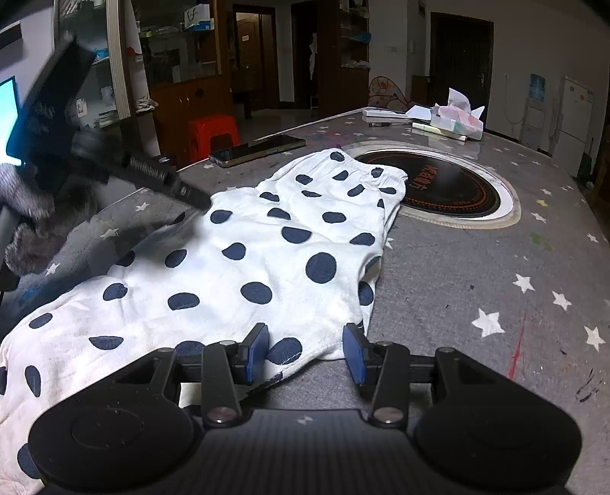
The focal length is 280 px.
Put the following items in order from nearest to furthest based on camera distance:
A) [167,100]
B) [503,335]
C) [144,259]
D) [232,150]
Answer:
[503,335]
[144,259]
[232,150]
[167,100]

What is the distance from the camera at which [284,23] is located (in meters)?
3.474

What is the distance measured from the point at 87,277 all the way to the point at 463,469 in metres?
0.304

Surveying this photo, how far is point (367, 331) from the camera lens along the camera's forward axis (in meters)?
0.175

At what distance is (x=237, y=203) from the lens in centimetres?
26.5

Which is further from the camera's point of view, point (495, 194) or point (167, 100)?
point (167, 100)

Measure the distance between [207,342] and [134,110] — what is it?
5.625 ft

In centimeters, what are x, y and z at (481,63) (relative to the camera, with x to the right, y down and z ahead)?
(273.4, -309.4, 290.7)

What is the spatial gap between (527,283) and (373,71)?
4334 millimetres

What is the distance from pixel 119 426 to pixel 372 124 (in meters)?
0.713

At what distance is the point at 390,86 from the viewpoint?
334.4cm

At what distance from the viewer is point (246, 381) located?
93 mm

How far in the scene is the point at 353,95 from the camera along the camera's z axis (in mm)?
3462

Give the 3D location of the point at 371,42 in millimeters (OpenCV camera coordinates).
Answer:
(968, -3218, 3118)

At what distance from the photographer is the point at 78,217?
0.521 feet

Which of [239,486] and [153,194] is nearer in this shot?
[239,486]

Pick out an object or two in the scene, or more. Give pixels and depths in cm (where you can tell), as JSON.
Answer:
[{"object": "hob ring", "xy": [507, 213]}, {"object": "table", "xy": [477, 274], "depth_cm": 21.1}, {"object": "dotted shorts", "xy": [244, 274], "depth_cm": 19.3}]

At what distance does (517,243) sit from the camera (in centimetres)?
24.5
